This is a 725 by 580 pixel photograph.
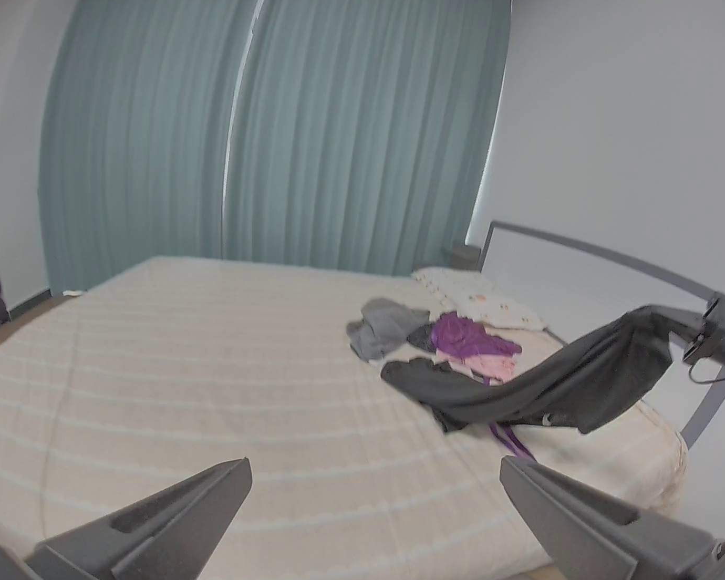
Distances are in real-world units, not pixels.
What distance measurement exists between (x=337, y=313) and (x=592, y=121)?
142.6cm

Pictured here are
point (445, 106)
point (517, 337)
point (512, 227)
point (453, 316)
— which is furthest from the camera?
point (445, 106)

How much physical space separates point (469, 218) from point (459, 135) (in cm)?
59.5

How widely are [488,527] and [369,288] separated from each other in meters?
1.107

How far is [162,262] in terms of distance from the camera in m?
1.270

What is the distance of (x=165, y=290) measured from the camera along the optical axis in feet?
3.007

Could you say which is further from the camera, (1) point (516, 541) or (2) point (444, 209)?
(2) point (444, 209)

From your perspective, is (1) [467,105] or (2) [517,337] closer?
(2) [517,337]

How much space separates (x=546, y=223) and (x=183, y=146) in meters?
2.112

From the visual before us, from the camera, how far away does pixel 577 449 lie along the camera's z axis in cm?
42.4

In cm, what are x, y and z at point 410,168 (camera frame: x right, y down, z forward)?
(30.8, -80.7, 173.9)

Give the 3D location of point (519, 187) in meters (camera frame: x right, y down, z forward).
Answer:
(0.900, -0.621, 1.418)

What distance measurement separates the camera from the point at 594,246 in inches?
35.31

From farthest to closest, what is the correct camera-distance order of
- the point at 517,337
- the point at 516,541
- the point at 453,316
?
1. the point at 517,337
2. the point at 453,316
3. the point at 516,541

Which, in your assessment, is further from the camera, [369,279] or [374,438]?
[369,279]

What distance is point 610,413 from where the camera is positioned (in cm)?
28.2

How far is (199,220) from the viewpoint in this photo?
1.624 meters

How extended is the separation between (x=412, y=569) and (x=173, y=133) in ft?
7.178

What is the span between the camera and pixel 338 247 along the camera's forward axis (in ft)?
6.020

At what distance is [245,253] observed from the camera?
1746 mm

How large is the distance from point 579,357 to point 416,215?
1.689 meters

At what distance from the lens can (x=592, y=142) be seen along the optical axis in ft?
3.009

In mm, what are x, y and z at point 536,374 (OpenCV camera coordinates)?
(265, 122, 352)
